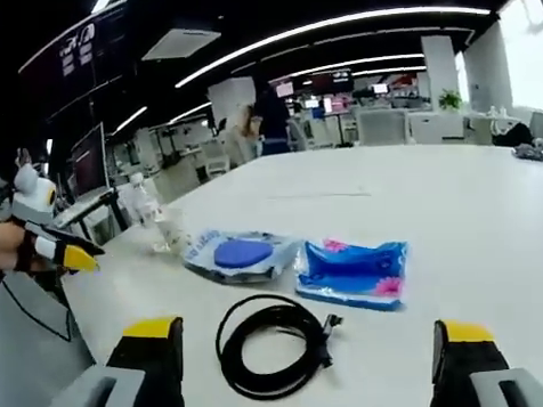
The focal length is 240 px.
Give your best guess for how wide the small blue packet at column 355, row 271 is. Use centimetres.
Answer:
13.0 centimetres
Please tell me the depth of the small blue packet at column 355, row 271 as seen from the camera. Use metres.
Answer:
0.282 metres
